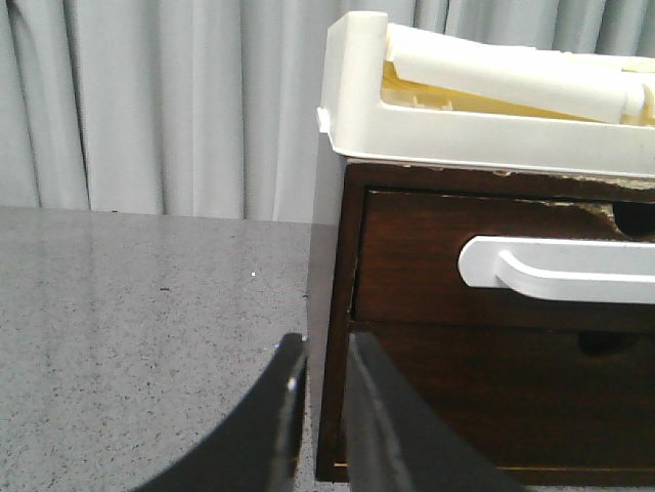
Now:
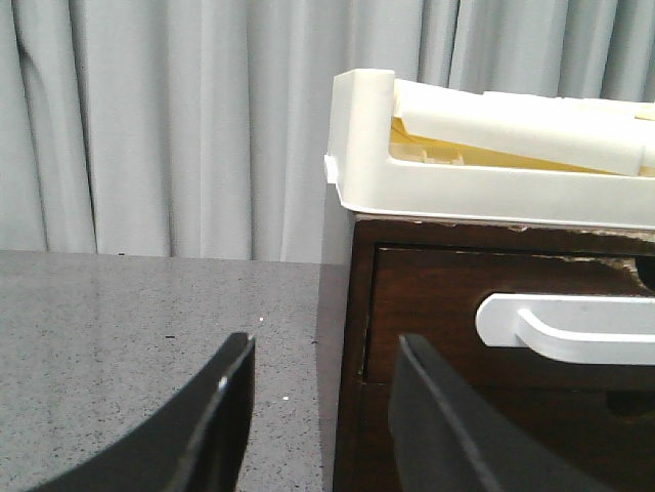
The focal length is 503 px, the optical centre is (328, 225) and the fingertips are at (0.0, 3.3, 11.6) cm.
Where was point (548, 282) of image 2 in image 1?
[528, 226]
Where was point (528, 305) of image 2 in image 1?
[509, 248]
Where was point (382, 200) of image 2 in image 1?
[372, 144]
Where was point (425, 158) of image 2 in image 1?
[415, 104]
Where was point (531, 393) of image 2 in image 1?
[510, 331]
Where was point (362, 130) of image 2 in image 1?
[355, 74]
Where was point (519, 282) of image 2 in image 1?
[501, 225]
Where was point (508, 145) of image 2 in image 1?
[497, 91]
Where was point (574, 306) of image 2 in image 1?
[552, 249]
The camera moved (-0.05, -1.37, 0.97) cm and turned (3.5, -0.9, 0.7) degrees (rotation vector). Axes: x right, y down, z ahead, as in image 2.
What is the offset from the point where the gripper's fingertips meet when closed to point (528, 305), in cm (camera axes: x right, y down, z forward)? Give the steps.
In image 1: (509, 248)
Lens distortion: small
Corrected for the turn = (509, 248) rotated by (-3.5, 0.9, -0.7) degrees = (519, 277)
Shift in y = 277 - 305 = -28 px
Pixels from centre = 277 - 225 = 52 px
Depth = (focal length * move down - pixels from centre * move ahead) / shift = (503 * (-1.37) - 52 * 0.97) / (-28) = (-689.11 - 50.44) / (-28) = -739.55 / (-28) = 26.4 cm
Right of the camera = (x - centre x) * depth / focal length = (528 - 328) * 26.4 / 503 = 10.5 cm
Down from the camera = (y - centre y) * depth / focal length = (305 - 225) * 26.4 / 503 = 4.2 cm
From the fingertips = (right, down, depth) - fingertips = (10.5, 4.2, 26.4) - (0.0, 3.3, 11.6) = (10.5, 0.9, 14.8) cm
If I closed now, would that point be between the fingertips? no
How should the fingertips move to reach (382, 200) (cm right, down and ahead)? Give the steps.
In image 1: (372, 144)
Lens distortion: small
Corrected for the turn = (372, 144) rotated by (-3.5, 0.9, -0.7) degrees = (379, 175)
Shift in y = 175 - 200 = -25 px
Pixels from centre = 175 - 225 = -50 px
Depth = (focal length * move down - pixels from centre * move ahead) / shift = (503 * (-1.37) - (-50) * 0.97) / (-25) = (-689.11 - (-48.5)) / (-25) = -640.61 / (-25) = 25.6 cm
Right of the camera = (x - centre x) * depth / focal length = (382 - 328) * 25.6 / 503 = 2.7 cm
Down from the camera = (y - centre y) * depth / focal length = (200 - 225) * 25.6 / 503 = -1.3 cm
From the fingertips = (right, down, depth) - fingertips = (2.7, -1.3, 25.6) - (0.0, 3.3, 11.6) = (2.7, -4.6, 14.0) cm
If I closed now, would that point be between the fingertips? no
